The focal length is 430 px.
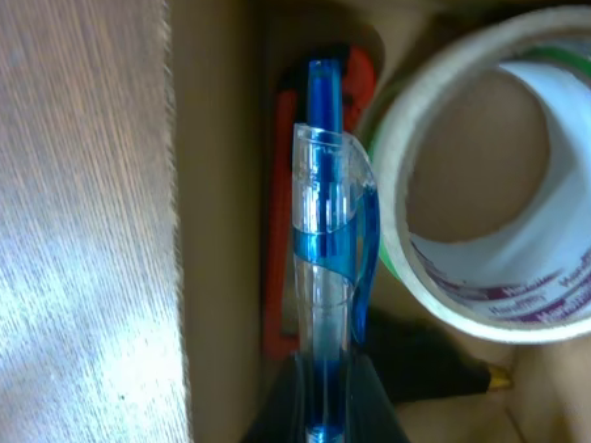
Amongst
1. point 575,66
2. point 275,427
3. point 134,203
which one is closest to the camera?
point 275,427

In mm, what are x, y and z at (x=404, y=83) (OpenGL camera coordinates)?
(45, 57, -171)

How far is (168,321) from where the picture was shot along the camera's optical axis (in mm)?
220

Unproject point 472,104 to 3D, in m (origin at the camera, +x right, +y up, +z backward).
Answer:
(0.074, 0.049, -0.172)

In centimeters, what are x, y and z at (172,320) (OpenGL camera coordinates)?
(-6.1, -5.0, -21.9)

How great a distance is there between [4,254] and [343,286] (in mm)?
196

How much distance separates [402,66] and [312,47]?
37mm

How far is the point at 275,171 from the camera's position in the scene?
0.181 m

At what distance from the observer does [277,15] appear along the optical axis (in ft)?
0.543

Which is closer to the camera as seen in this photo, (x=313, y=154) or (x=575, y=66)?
(x=313, y=154)

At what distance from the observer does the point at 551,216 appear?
6.56 inches

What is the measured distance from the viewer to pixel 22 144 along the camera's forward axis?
19.4 centimetres

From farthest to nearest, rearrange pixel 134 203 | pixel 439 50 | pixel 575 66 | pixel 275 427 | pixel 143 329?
pixel 143 329
pixel 134 203
pixel 439 50
pixel 575 66
pixel 275 427

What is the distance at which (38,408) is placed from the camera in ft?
0.804

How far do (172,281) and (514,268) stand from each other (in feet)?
0.505

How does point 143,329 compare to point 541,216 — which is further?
point 143,329

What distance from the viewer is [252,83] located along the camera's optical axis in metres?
0.165

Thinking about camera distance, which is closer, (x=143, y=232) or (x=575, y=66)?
(x=575, y=66)

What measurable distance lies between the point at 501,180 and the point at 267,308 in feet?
0.398

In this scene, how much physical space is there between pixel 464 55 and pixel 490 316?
0.078m

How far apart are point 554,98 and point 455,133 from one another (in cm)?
3.9

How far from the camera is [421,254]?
0.185 meters

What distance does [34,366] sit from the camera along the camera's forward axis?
0.771 ft
